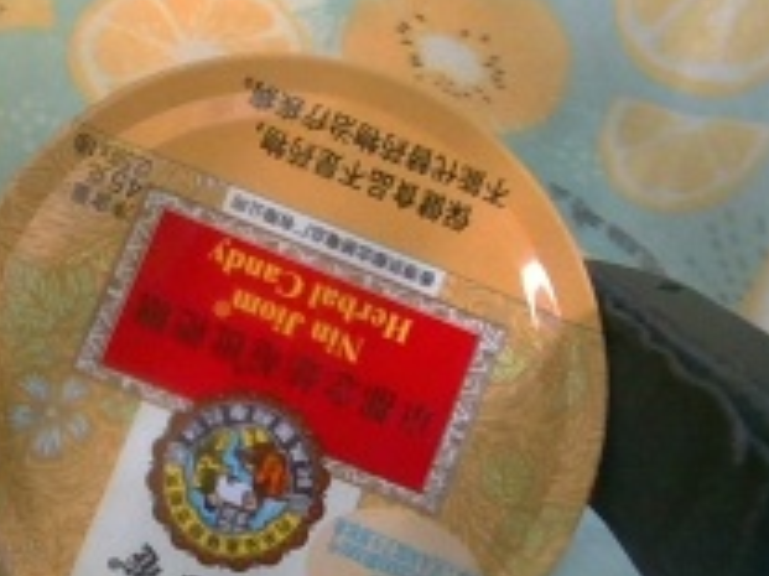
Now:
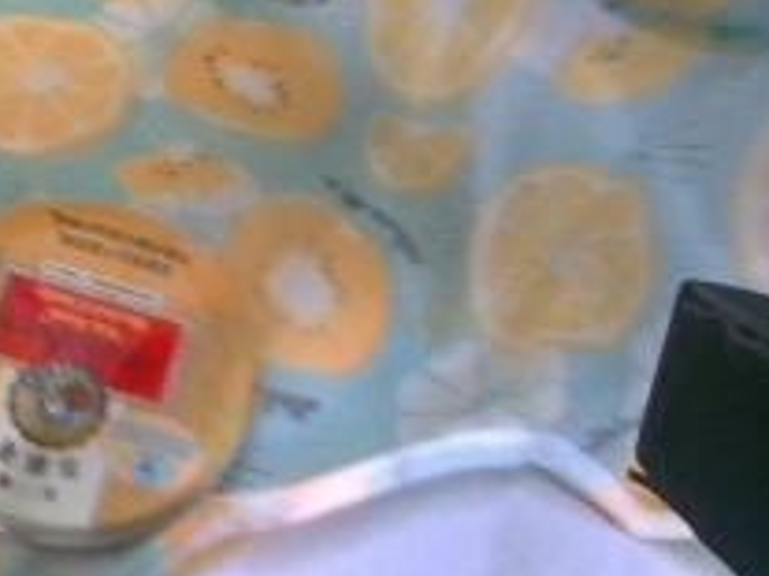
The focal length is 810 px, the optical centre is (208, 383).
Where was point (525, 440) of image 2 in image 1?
out of view
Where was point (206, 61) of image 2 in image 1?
[398, 32]
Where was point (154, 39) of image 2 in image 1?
[334, 4]
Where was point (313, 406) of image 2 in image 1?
hidden
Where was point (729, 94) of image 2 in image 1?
out of view
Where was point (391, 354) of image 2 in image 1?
hidden
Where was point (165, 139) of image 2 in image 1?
hidden
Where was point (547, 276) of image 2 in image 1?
out of view
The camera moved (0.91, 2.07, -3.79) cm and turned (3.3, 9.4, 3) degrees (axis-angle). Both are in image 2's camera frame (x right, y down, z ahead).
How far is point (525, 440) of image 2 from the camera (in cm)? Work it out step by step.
Same point in image 1: out of view, so can't triangulate
Estimated depth ~ 17.5 cm
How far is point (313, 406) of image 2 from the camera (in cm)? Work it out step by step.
Same point in image 1: hidden, so can't triangulate
Estimated depth ~ 18.5 cm
